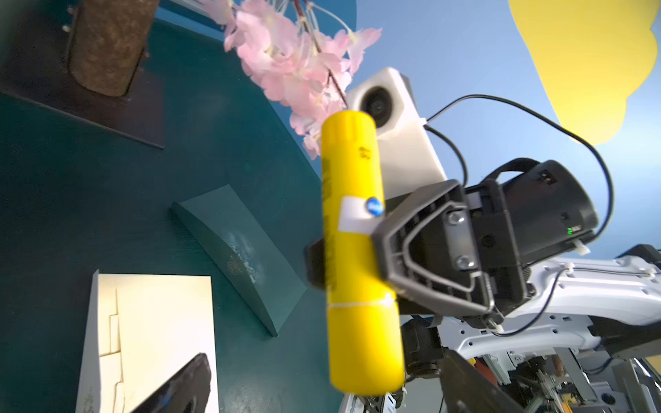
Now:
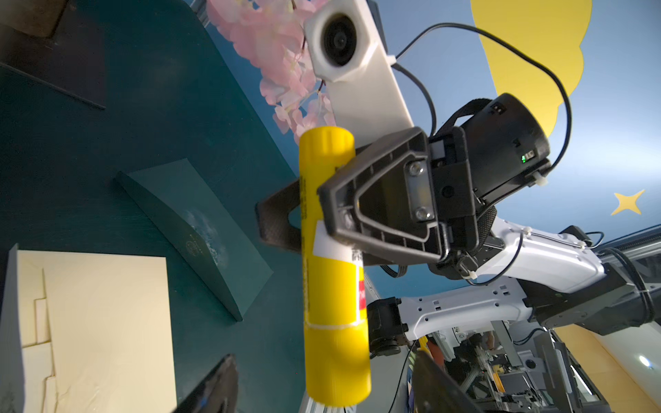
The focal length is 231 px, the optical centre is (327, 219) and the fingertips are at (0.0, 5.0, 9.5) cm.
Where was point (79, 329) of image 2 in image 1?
[142, 341]
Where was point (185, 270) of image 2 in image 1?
[226, 287]
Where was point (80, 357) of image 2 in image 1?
[142, 366]
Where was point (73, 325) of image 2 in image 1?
[138, 337]
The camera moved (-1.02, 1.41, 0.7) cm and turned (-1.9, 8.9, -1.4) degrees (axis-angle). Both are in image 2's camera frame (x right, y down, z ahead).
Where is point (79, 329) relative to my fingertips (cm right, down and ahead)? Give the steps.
Match in image 1: (142, 341)
Lens distortion: small, but non-square pixels can throw off triangulation
Depth ~ 18.9 cm
Right of the camera ~ -20.4 cm
Down from the camera ~ 8.4 cm
From the fingertips = (right, down, depth) - fingertips = (-20.4, 8.4, 18.9) - (0.0, 5.0, 9.5) = (-20.4, 3.4, 9.4) cm
If I closed now, would that point be between the fingertips? no
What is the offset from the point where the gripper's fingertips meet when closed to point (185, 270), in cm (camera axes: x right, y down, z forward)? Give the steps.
Match in image 1: (226, 287)
Lens distortion: small, but non-square pixels can throw off triangulation
Depth ~ 28.1 cm
Right of the camera ~ -17.2 cm
Down from the camera ~ 5.8 cm
From the fingertips = (right, down, depth) - fingertips = (-17.2, 5.8, 28.1) - (0.0, 5.0, 9.5) = (-17.2, 0.8, 18.6) cm
If I closed now, would that point be between the fingertips? no
